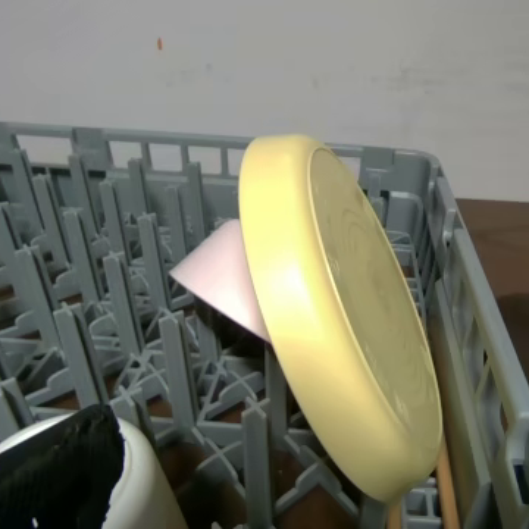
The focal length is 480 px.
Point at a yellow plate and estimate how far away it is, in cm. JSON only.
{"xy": [332, 291], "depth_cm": 16.5}
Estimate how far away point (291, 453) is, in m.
0.270
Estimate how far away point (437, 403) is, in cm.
25.6
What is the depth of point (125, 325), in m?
0.309
